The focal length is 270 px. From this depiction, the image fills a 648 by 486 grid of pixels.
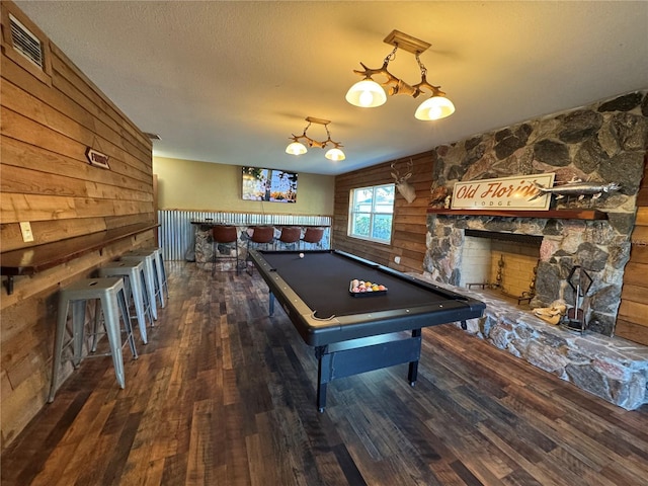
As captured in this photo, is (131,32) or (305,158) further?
(305,158)

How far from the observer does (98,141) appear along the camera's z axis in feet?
8.22

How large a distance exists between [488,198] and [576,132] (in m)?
0.98

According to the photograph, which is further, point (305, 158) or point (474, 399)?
point (305, 158)

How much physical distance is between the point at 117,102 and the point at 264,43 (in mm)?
2097

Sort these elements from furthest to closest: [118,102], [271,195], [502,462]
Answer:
[271,195], [118,102], [502,462]

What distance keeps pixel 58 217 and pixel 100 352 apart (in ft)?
4.01

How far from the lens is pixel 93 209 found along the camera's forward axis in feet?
7.76

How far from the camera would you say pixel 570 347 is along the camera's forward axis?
7.20 ft

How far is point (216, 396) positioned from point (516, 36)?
2.95m

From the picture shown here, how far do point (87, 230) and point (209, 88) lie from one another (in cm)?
161

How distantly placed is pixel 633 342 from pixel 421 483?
89.2 inches

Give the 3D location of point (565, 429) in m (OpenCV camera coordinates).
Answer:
(1.56, 1.21, 1.72)

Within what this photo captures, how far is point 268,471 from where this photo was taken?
53.5 inches

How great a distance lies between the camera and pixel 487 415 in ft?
5.90

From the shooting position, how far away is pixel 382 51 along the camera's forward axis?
1.74m

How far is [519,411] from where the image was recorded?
6.09 ft

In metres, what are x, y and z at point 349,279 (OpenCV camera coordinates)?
(0.24, 0.34, 2.46)

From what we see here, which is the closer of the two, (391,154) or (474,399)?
(474,399)

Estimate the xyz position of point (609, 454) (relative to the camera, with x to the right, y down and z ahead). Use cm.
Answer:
(166, 123, 155)

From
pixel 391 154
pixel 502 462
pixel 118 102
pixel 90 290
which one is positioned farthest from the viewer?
pixel 391 154

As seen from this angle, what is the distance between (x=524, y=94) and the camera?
2.25 meters

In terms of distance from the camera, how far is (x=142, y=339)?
2486 mm
